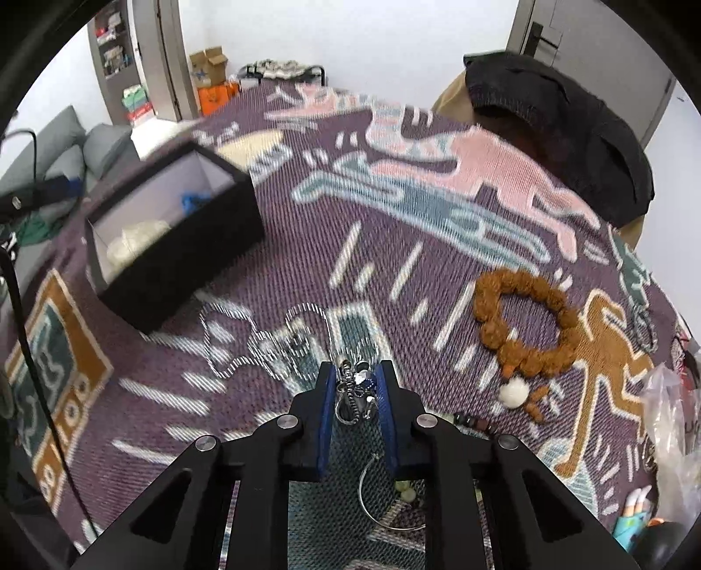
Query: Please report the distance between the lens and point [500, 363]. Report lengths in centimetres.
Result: 14.7
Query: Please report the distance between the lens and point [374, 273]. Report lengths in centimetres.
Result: 18.0
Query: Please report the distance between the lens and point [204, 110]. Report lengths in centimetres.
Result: 173.7
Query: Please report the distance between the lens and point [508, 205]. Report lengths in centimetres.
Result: 23.2
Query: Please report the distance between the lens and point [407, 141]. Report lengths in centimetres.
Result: 27.2
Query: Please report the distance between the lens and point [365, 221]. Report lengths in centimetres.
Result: 20.2
